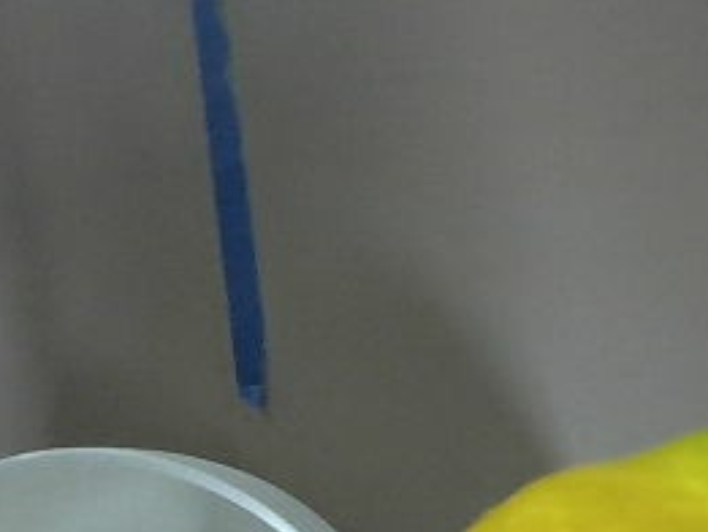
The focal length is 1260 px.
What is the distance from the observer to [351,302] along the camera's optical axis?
35.6 centimetres

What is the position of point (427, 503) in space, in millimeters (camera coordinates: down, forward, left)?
(67, 353, -20)

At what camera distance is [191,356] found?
0.373 meters

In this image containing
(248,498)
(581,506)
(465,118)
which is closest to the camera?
(581,506)

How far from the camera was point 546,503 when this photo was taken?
5.97 inches

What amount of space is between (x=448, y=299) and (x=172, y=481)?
8.9cm

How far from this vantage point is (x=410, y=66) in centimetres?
34.8

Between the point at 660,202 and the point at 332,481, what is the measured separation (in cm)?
12.2

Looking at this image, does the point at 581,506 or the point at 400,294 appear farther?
the point at 400,294

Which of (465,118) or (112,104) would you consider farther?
(112,104)

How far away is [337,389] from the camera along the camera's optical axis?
0.359 meters

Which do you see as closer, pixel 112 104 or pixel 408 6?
pixel 408 6

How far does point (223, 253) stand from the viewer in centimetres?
36.6

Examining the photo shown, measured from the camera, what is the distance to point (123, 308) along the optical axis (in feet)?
1.235

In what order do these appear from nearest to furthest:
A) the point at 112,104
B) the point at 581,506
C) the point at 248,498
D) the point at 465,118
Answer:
1. the point at 581,506
2. the point at 248,498
3. the point at 465,118
4. the point at 112,104

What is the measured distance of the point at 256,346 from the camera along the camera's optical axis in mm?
365

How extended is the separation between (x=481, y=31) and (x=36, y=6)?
0.126m

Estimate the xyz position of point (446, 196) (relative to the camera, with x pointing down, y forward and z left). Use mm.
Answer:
(-19, 347, -25)

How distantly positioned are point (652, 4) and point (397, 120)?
75 mm

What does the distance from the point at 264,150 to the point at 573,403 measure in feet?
0.363

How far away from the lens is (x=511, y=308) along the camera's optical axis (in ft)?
1.126

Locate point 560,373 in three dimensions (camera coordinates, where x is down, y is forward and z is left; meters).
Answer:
(0.029, 0.340, -0.056)

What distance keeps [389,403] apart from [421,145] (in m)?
0.072
